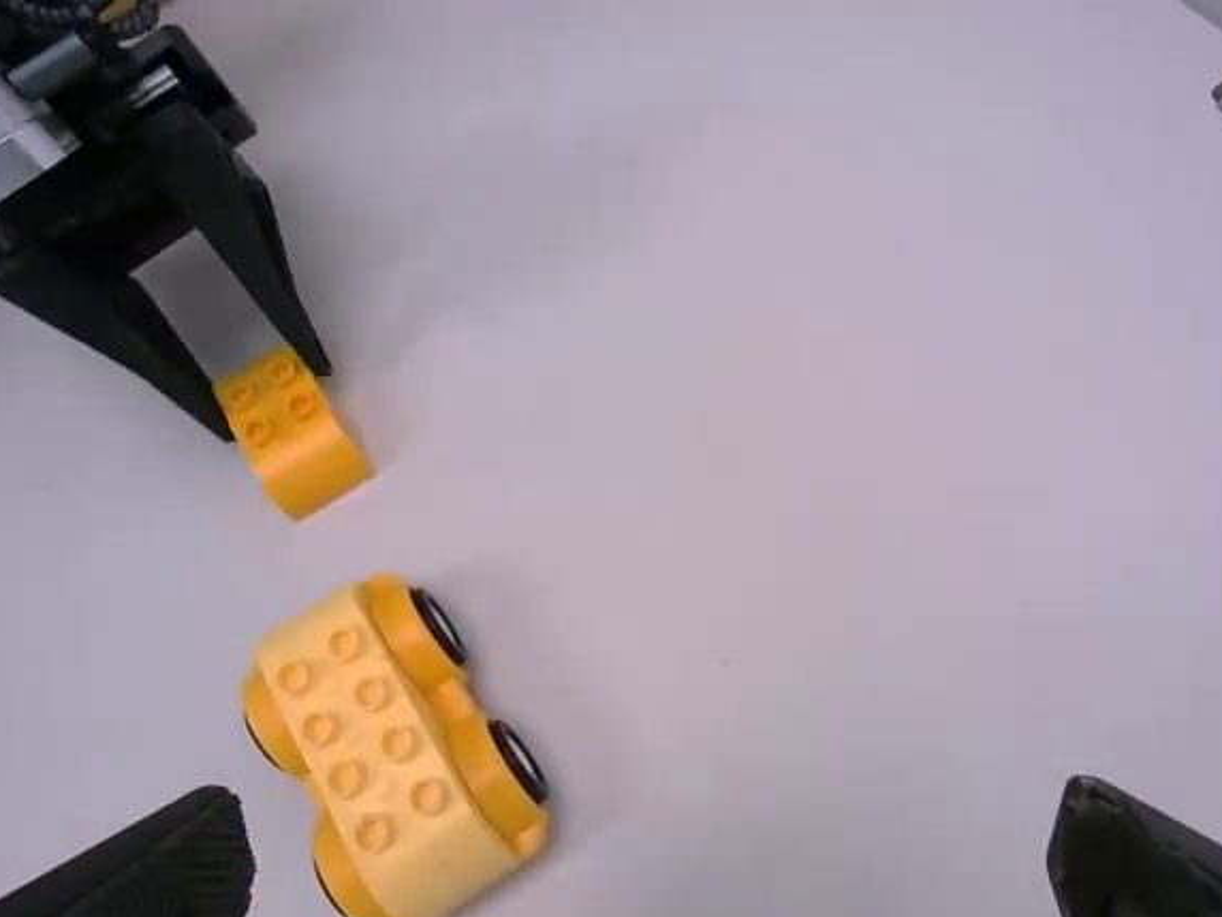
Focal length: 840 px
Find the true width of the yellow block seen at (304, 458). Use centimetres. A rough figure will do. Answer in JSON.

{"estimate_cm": 3}

